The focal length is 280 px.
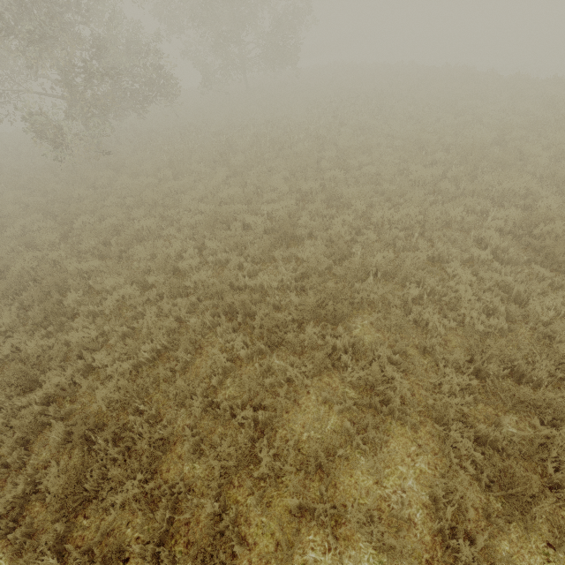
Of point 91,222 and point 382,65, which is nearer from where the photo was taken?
point 91,222

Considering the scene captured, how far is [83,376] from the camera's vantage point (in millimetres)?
5328

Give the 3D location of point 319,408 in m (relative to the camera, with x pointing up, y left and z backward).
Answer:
(-1.97, -0.57, -4.42)

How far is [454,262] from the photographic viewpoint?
6.02m

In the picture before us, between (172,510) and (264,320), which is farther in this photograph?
(264,320)

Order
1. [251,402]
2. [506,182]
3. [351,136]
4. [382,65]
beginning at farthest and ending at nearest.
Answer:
[382,65] → [351,136] → [506,182] → [251,402]

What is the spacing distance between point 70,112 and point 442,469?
62.4ft

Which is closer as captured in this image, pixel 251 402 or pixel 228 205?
pixel 251 402

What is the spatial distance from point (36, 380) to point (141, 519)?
12.0 feet

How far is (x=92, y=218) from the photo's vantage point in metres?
9.57

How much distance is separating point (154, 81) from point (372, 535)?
19.5 m

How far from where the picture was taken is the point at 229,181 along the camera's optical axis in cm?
1100

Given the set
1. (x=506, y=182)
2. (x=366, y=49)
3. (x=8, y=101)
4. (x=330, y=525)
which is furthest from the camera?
(x=366, y=49)

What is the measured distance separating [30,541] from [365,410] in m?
4.54

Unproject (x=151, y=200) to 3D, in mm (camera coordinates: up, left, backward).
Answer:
(2900, 4655, -10031)

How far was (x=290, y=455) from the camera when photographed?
3.75m

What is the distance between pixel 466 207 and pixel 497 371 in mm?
4798

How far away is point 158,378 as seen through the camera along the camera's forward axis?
521 centimetres

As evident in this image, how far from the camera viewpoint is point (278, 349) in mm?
5266

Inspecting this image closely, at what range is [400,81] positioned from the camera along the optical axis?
18422 mm

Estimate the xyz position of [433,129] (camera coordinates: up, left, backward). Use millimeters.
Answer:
(6006, -5937, -11078)

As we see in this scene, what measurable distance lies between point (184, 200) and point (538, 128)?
43.6 ft

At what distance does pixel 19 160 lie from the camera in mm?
18297
